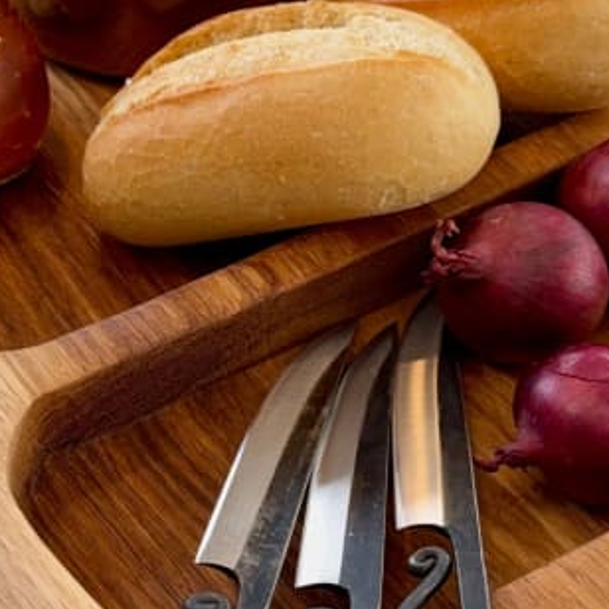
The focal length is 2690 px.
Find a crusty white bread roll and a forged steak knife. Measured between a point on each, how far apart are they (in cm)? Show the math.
Crusty white bread roll: at (287, 123), depth: about 66.8 cm
Forged steak knife: at (356, 578), depth: about 62.0 cm
Difference across the image: about 11.0 cm
Depth difference = 66.8 - 62.0 = 4.8 cm
Total distance = sqrt(difference across the image^2 + depth difference^2) = sqrt(11.0^2 + 4.8^2) = 12.0 cm
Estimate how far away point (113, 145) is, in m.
0.688
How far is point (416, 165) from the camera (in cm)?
67.4
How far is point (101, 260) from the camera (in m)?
0.721
